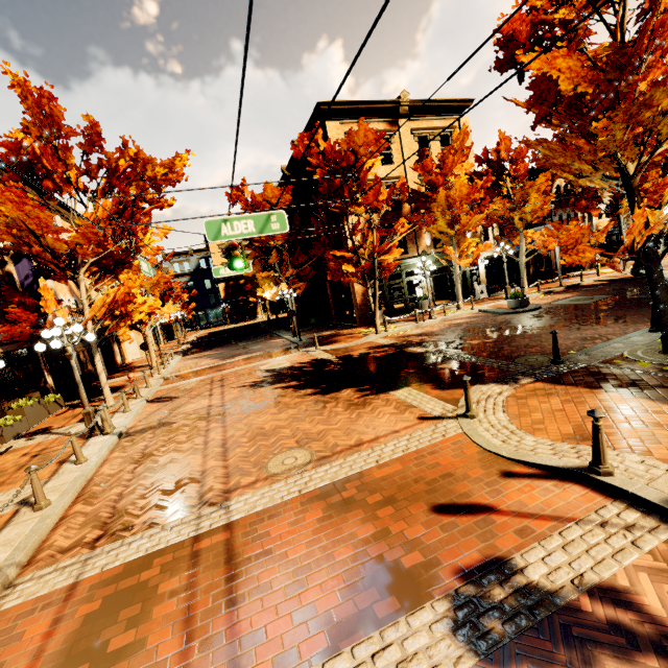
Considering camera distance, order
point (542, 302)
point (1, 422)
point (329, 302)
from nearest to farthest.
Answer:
point (1, 422), point (542, 302), point (329, 302)

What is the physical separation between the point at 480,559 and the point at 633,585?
1.30 metres

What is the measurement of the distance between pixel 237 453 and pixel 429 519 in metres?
4.58

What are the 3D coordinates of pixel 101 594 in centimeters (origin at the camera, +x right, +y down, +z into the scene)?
(-291, 327, 419)

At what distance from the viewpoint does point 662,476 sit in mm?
4133

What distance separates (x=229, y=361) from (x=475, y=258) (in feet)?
51.3

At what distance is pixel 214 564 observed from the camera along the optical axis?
432 cm

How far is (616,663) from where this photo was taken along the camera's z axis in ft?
8.38

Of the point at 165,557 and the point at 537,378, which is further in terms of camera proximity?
the point at 537,378

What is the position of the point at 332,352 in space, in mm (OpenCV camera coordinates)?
(-78, 907, 16578)

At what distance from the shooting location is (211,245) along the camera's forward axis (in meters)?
55.1

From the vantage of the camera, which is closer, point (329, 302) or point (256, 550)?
point (256, 550)

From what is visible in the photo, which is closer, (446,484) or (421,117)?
(446,484)

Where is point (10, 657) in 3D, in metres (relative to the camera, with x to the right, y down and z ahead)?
(-3.47, 3.47, 3.59)

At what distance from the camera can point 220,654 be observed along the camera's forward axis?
10.4 feet

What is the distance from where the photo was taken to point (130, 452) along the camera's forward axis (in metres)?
8.71

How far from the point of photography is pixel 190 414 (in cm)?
1095

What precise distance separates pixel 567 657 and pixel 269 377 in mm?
12208

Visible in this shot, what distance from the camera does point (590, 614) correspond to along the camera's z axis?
2920mm

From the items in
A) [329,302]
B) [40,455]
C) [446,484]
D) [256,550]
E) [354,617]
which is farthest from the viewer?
[329,302]

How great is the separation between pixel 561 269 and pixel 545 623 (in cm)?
3395

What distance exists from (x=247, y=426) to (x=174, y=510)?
330 cm

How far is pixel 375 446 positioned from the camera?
6531 millimetres
